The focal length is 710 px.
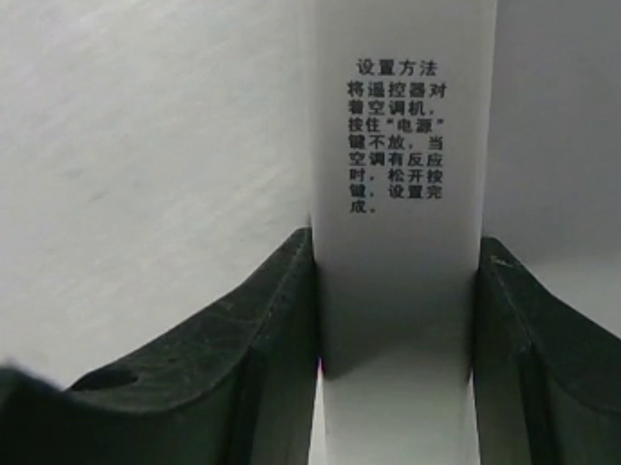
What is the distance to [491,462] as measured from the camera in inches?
4.38

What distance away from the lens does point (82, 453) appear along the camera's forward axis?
49mm

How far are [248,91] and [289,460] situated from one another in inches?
2.63

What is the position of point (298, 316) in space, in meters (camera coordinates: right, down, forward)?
(-0.001, 0.013, 0.114)

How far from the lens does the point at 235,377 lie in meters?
0.08

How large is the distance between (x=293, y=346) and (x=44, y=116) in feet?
0.24

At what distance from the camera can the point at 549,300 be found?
10.2 cm

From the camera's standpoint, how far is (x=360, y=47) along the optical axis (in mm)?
103

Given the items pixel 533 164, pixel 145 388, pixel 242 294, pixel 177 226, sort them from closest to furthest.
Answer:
pixel 145 388 → pixel 242 294 → pixel 533 164 → pixel 177 226

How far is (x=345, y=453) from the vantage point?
0.496 feet

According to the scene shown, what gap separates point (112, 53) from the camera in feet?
0.45

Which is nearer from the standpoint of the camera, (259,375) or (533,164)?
(259,375)

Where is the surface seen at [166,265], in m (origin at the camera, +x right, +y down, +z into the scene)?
(-0.031, 0.007, 0.162)

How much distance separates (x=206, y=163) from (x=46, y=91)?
3.3 cm

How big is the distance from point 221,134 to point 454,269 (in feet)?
0.17

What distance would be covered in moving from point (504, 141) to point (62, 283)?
103mm

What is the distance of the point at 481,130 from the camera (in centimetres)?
10.9

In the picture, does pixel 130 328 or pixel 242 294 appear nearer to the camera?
pixel 242 294

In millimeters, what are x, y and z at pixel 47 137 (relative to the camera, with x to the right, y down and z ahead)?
(-52, -19, 149)

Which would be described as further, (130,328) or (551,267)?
(130,328)

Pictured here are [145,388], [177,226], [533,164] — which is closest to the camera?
[145,388]

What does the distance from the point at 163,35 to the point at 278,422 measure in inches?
2.92

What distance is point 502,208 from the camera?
0.462 feet
